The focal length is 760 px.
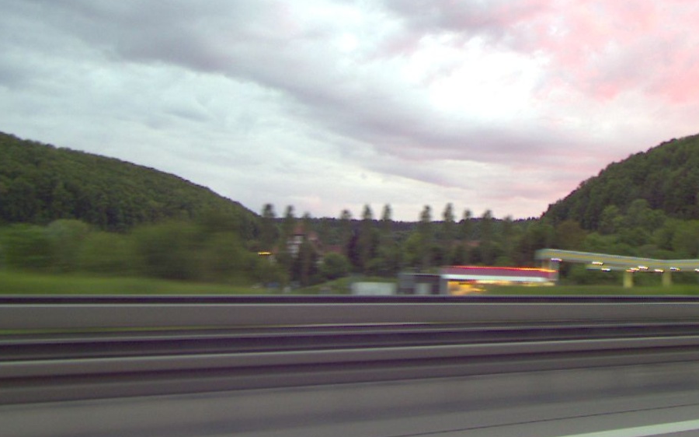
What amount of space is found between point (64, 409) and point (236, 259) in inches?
1927

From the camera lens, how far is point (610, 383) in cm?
1001

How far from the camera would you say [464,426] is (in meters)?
7.16

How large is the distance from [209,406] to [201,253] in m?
49.0

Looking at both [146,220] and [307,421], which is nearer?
[307,421]

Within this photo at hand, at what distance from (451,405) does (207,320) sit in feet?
9.89

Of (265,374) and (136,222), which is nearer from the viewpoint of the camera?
(265,374)

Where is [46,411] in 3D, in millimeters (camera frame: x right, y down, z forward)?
(-2928, 1794, 7328)

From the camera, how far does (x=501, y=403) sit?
8.45 m

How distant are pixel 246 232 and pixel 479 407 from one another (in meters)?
60.7

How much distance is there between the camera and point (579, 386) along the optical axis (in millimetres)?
9319

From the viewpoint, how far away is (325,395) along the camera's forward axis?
28.4 feet

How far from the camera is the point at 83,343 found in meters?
8.41

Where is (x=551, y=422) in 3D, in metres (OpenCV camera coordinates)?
(2.03, 1.96, 7.52)

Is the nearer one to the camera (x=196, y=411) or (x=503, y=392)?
(x=196, y=411)

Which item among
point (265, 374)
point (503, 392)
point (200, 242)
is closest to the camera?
point (265, 374)

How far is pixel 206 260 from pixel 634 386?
4777 centimetres

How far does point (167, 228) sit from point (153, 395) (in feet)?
208

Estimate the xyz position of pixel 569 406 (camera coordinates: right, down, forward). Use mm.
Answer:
(2448, 2005, 8339)

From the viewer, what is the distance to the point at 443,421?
24.1ft

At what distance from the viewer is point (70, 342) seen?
27.3 ft

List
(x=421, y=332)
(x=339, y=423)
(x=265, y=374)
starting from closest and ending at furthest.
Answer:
(x=265, y=374) < (x=339, y=423) < (x=421, y=332)

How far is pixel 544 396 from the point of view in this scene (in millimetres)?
9012
